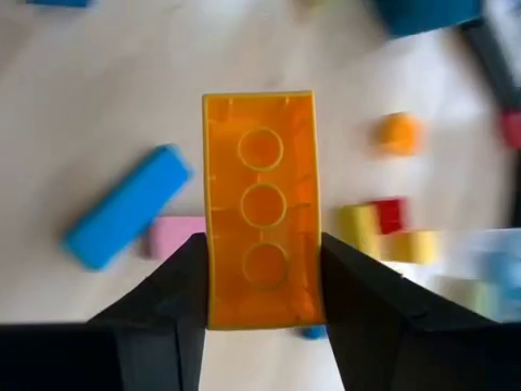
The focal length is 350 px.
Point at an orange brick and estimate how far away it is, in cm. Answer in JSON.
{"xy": [259, 209], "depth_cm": 9.7}
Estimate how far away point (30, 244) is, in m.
0.166
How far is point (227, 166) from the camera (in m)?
0.098
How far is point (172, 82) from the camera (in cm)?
21.3
